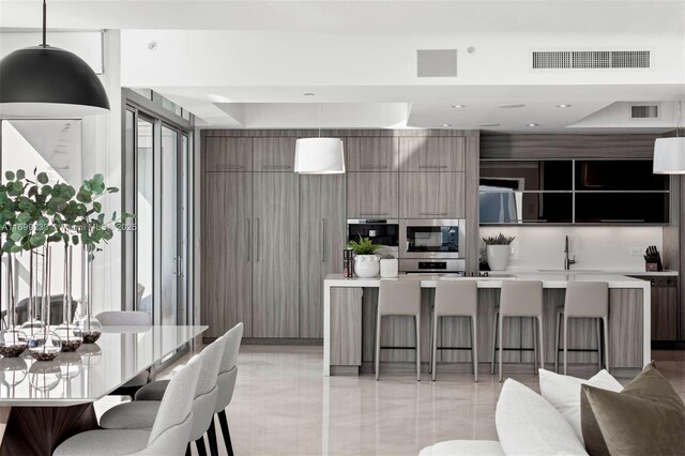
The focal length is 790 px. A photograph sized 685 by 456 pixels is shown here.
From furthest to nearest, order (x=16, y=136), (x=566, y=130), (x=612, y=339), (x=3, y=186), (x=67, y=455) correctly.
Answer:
(x=566, y=130)
(x=612, y=339)
(x=16, y=136)
(x=3, y=186)
(x=67, y=455)

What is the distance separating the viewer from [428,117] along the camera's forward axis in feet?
26.3

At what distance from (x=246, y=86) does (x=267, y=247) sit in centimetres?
349

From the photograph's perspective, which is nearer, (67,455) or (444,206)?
(67,455)

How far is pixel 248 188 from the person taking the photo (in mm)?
9328

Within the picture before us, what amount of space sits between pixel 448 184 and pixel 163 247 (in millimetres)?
3387

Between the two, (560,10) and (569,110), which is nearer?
(560,10)

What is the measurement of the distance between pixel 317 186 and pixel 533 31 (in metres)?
4.38

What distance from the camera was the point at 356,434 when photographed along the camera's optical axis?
5324mm

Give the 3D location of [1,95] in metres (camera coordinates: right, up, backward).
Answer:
(-1.52, 0.59, -3.52)

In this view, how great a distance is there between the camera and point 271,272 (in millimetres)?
9328

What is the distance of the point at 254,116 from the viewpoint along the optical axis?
9148 millimetres

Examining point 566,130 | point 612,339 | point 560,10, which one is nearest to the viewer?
point 560,10

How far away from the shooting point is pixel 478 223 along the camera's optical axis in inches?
362

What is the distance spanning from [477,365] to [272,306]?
2862 millimetres

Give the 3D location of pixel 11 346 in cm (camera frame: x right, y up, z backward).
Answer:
(-150, -53, -357)

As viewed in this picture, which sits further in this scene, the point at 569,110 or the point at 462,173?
the point at 462,173

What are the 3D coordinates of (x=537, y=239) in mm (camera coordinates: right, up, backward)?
(2391, -138, -9672)

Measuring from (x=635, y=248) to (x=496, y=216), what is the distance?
1795 millimetres

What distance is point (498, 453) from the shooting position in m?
2.62

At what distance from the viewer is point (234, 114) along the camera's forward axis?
8469mm

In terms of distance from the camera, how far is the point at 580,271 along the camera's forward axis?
375 inches

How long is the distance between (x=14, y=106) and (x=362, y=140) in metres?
5.70
